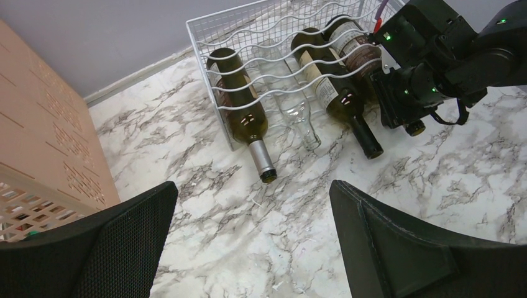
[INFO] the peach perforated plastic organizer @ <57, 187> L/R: Left
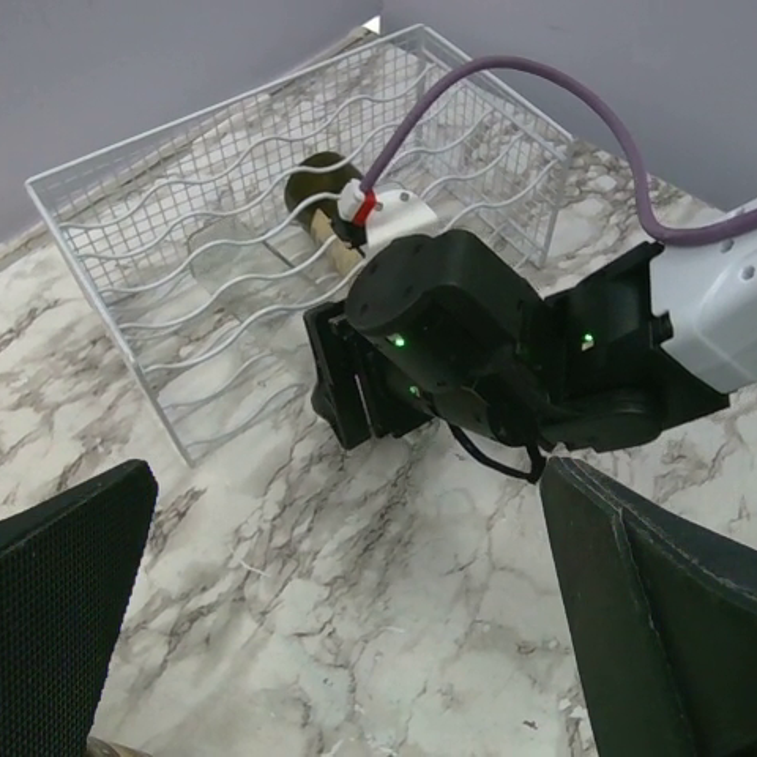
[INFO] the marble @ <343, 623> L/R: Left
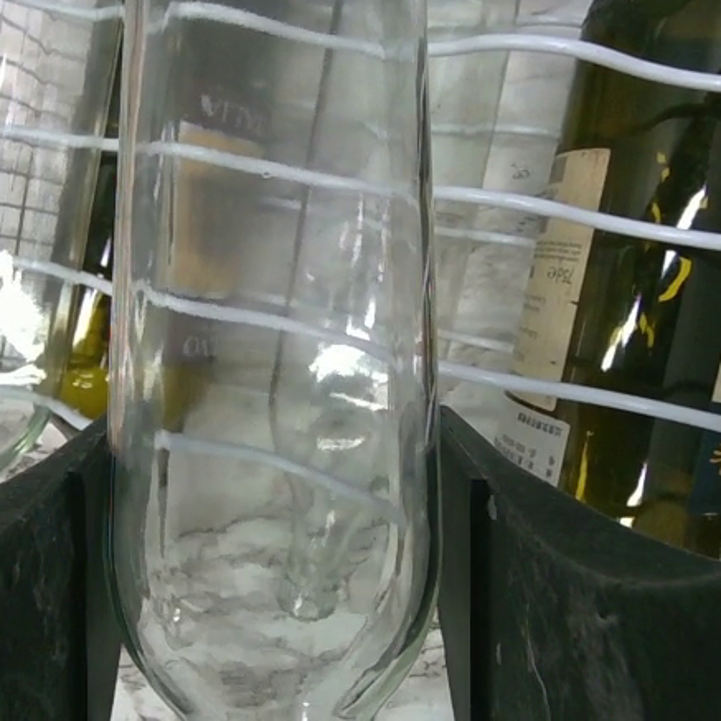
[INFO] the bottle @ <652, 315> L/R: Right
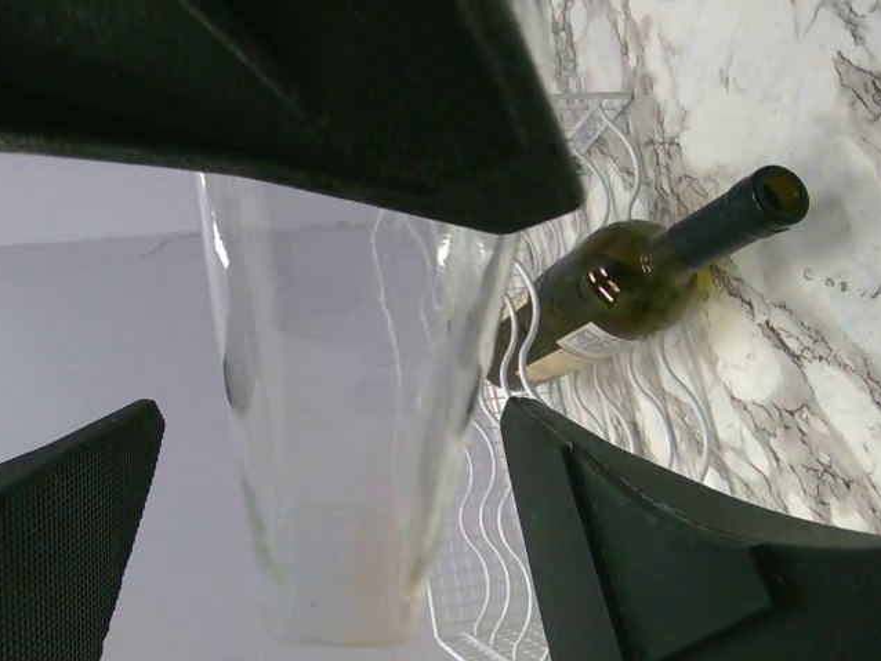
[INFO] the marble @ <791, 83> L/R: Right
